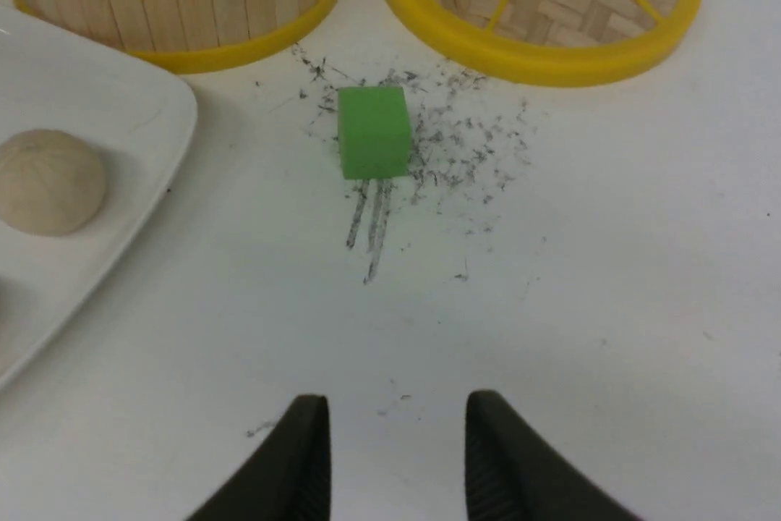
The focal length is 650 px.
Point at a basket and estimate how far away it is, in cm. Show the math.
Location: (544, 42)
Endpoints: (427, 43), (678, 43)
Span in the image = 678 - 427 = 251 px
Actual span ≈ 15.5 cm
Depth = focal length × actual span / span in the image = 650 × 15.5 / 251 = 40.1 cm
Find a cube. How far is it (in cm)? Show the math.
Location: (373, 124)
Endpoints: (374, 86), (376, 178)
Span in the image = √((376 - 374)² + (178 - 86)²) = 92 px
Actual span ≈ 4.7 cm
Depth = focal length × actual span / span in the image = 650 × 4.7 / 92 = 33.2 cm
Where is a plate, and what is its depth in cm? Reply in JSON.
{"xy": [0, 77], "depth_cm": 37.4}
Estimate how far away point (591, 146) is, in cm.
38.0
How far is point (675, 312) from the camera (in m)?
0.32
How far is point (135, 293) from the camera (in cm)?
31.3
